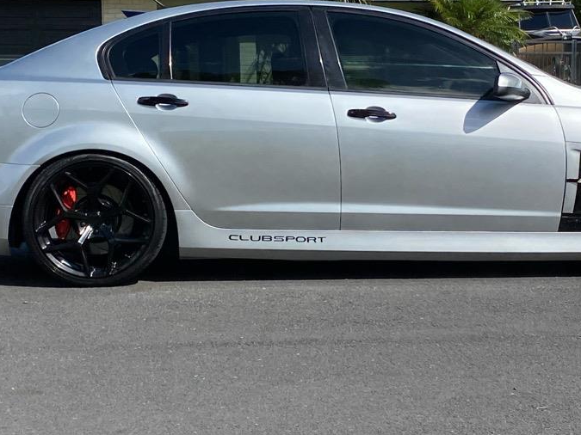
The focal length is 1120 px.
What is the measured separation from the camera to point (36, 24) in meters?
23.4

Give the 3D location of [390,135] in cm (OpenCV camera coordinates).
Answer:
(53, -44, 591)

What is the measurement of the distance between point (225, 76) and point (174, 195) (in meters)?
0.70

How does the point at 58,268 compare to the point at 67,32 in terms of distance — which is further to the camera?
the point at 67,32

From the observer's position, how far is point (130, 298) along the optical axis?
587 centimetres

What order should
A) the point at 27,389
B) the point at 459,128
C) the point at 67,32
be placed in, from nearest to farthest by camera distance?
the point at 27,389, the point at 459,128, the point at 67,32

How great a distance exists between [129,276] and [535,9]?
2943 centimetres

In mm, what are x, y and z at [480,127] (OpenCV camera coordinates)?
(1023, -483, 5947)

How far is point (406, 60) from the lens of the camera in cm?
610

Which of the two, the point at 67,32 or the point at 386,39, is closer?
the point at 386,39

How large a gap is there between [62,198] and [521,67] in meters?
2.59

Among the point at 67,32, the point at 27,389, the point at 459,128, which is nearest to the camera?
the point at 27,389

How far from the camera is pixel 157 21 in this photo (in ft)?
20.2

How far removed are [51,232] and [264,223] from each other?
44.7 inches

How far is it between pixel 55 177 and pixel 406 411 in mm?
2679

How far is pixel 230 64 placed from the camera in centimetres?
608

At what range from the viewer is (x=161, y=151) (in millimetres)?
5931

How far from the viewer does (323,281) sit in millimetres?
6248

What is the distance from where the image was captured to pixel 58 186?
599 cm

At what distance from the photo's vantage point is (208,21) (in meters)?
6.13

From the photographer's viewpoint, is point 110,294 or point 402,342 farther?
point 110,294

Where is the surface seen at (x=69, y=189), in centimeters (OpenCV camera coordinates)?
(-118, -15, 602)

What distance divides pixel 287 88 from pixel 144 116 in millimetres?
774
